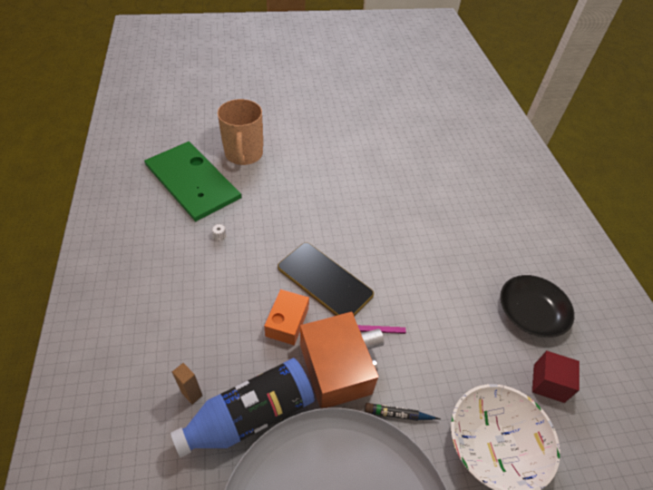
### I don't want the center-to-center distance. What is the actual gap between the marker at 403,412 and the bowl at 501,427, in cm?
2.3

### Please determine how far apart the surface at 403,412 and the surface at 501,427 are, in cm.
12.7

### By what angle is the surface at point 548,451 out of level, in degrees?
54

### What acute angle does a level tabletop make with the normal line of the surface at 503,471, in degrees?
58

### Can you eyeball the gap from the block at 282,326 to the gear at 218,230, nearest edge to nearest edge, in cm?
15.0

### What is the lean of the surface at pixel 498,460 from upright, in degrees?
90

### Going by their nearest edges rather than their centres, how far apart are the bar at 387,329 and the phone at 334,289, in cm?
1.0

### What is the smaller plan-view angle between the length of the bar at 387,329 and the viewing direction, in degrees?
88

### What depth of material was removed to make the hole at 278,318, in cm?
0.6

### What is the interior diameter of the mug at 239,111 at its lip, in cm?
7.6

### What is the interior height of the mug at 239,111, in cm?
8.8

